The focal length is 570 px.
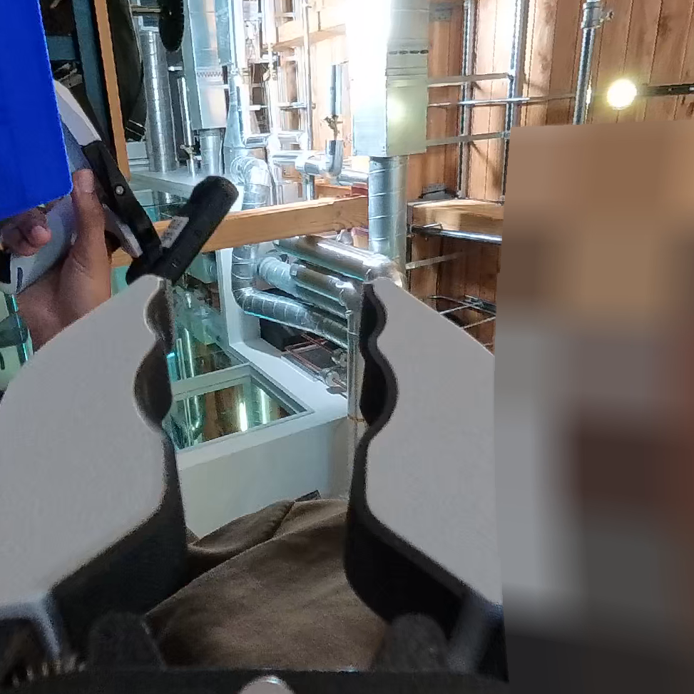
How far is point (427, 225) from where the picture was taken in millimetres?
3431

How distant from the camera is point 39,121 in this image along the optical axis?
0.285m

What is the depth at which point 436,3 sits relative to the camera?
132.29 inches

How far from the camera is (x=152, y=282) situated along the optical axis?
117mm

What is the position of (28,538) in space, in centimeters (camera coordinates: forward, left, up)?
(6.6, 3.9, -2.3)

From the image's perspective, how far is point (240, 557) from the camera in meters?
0.362

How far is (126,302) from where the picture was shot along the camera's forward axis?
110 mm

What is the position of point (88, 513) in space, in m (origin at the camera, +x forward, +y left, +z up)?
(0.069, 0.033, -0.021)

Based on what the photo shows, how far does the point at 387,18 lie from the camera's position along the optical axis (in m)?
2.678

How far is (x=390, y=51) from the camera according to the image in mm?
2746

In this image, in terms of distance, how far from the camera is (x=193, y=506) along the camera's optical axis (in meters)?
3.276
